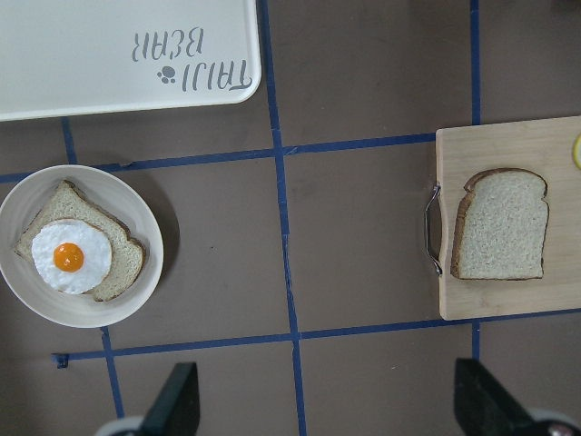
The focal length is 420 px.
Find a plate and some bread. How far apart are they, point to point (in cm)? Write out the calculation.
Plate: pixel (75, 311), depth ≈ 52.0 cm
Bread: pixel (503, 211), depth ≈ 49.4 cm
Gap across the image ≈ 53.2 cm
Depth gap = 52.0 − 49.4 = 2.6 cm
Straight-line distance = √(gap across the image² + depth gap²) = √(53.2² + 2.6²) = 53.3 cm
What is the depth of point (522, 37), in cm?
48.0
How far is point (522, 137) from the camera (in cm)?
48.9
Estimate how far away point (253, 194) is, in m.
0.51
